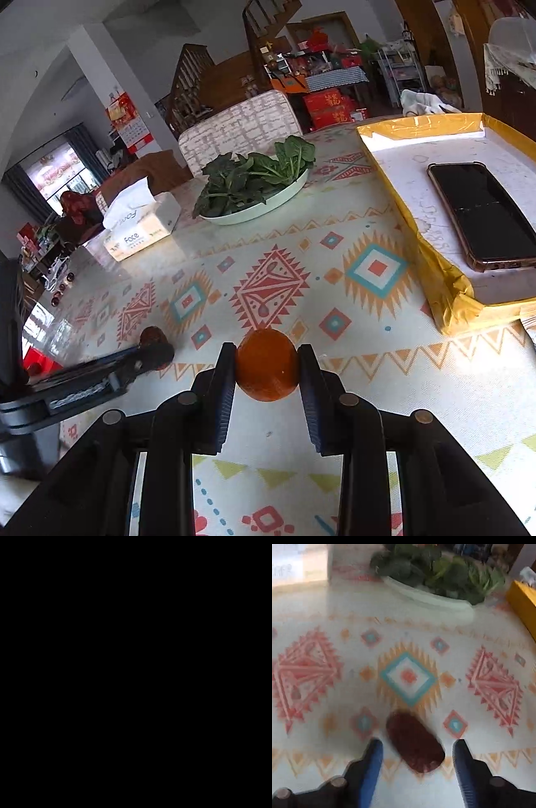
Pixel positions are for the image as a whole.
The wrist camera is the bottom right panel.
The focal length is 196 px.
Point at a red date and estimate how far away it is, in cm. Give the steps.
Position in the image: (414, 741)
Opposite edges: (389, 715), (436, 768)
Apparent span = √((436 - 389)² + (768 - 715)²) = 71 px
Real span ≈ 4.5 cm
Depth = focal length · real span / apparent span = 196 · 4.5 / 71 = 12.4 cm
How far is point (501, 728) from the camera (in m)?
0.164
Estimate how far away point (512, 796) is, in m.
0.066
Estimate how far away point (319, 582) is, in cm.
21.2
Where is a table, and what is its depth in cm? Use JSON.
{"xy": [324, 733], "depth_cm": 12.3}
